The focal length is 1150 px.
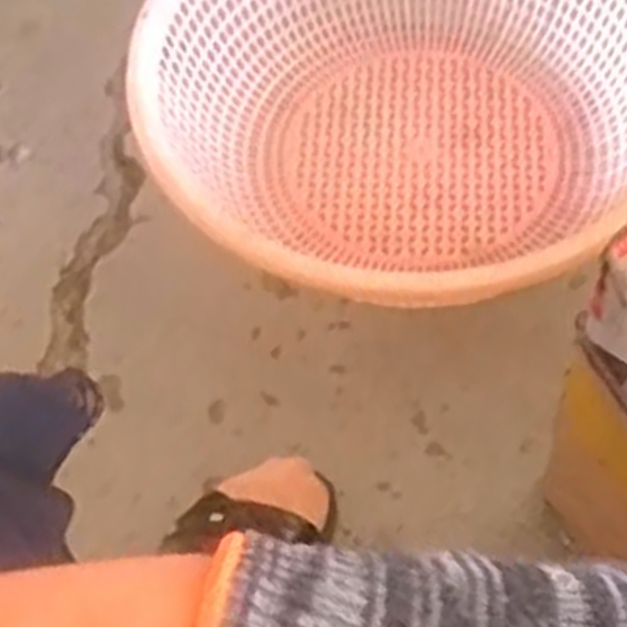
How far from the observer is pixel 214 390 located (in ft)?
2.731

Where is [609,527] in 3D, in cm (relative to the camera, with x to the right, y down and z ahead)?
(15.6, 11.3, 60.1)

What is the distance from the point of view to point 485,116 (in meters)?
0.929

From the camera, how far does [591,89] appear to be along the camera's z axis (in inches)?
35.67

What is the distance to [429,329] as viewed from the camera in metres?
0.840

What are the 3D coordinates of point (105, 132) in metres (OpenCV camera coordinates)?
(-0.168, -0.148, 0.954)

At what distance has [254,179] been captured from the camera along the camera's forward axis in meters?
0.898

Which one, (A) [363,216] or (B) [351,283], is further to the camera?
(A) [363,216]

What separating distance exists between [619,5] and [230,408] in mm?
429

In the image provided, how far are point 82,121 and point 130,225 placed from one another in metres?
0.109

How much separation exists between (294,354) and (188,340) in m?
0.079

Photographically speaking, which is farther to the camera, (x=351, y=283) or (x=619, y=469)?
(x=351, y=283)

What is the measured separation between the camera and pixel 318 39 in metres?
0.962

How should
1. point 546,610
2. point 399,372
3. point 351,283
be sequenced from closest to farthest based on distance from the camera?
point 546,610
point 351,283
point 399,372

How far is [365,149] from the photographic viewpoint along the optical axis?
3.033 ft

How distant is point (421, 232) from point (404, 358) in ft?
0.362

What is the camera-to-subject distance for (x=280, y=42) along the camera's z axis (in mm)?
946

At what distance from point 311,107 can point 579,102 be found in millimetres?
218

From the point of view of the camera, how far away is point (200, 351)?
0.845 meters

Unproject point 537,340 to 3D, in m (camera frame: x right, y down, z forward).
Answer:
(0.160, 0.019, 0.816)

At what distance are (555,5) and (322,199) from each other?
0.248m

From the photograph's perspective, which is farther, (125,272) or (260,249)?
(125,272)

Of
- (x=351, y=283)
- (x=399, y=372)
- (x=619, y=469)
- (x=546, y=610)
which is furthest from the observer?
(x=399, y=372)
